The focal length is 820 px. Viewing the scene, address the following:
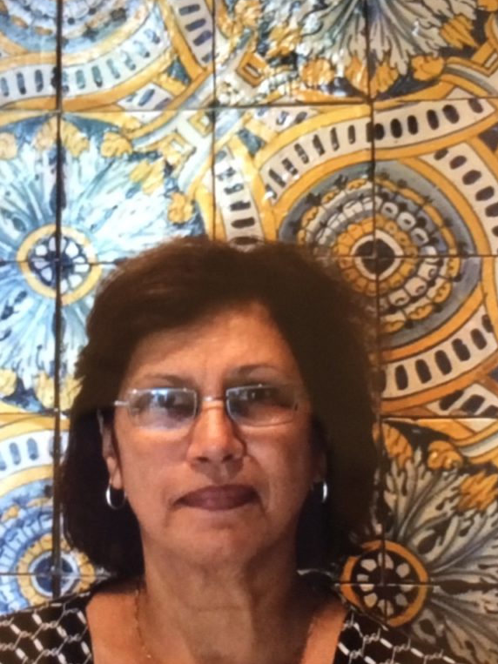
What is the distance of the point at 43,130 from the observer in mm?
698

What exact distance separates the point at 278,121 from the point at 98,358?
24 centimetres

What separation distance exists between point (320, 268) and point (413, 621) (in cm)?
29

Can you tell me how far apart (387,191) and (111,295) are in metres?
0.24

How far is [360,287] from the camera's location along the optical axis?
656mm

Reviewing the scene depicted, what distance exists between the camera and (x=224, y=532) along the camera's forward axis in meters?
0.62

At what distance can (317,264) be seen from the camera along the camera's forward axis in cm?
66

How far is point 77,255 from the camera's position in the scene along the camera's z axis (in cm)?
67

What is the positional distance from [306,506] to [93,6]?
46 cm

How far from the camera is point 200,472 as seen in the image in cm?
62

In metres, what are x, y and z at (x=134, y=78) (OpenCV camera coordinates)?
(-0.10, -0.21, 0.70)

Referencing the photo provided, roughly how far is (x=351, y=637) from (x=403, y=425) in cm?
17

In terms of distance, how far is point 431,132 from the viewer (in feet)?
2.22

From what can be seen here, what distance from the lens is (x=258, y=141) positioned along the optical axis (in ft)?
2.23

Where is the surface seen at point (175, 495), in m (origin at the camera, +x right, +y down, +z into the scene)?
(-0.06, 0.13, 0.62)

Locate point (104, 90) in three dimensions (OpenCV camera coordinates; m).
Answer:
(-0.12, -0.20, 0.70)

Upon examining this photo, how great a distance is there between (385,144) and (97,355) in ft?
0.95

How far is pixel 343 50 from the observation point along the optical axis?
2.26ft
